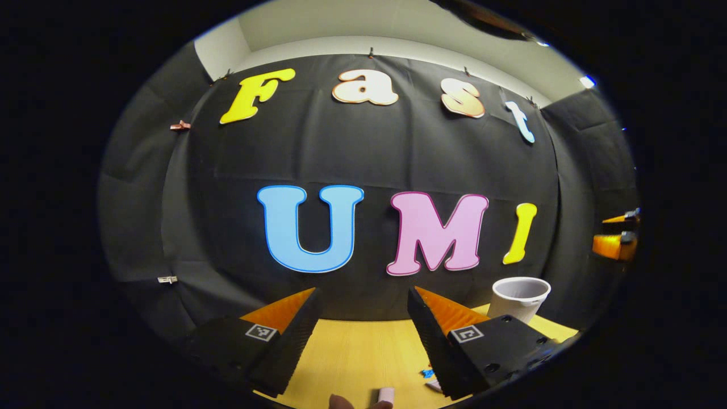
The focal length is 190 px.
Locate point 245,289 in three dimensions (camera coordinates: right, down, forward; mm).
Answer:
(-414, 321, 480)

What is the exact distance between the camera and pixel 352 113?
0.478 m

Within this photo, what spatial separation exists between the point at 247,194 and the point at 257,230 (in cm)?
12.5

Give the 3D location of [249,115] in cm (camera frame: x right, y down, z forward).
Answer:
(-36.7, -34.3, 42.5)

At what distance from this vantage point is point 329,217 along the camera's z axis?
486mm

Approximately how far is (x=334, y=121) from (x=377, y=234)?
1.297 ft

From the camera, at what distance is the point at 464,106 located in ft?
1.637

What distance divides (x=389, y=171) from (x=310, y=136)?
10.11 inches

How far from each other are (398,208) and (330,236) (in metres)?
0.208

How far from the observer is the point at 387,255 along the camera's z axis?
1.684 ft

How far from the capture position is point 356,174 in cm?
48.6

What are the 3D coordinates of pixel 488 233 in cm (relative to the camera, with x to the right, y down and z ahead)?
(43.8, 9.5, 52.9)

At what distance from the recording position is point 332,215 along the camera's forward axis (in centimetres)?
48.3

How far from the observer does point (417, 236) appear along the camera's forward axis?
503 mm

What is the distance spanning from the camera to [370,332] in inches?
20.24

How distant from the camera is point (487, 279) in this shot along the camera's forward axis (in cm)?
55.0

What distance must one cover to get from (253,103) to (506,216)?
1.004 metres

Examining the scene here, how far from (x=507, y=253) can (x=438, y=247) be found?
358 millimetres
